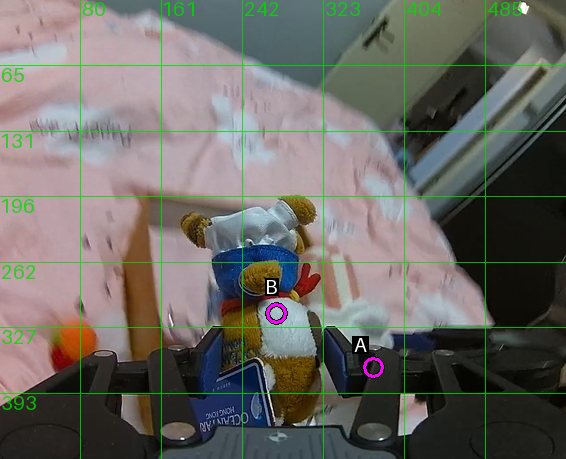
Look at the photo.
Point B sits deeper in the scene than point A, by 2 in.
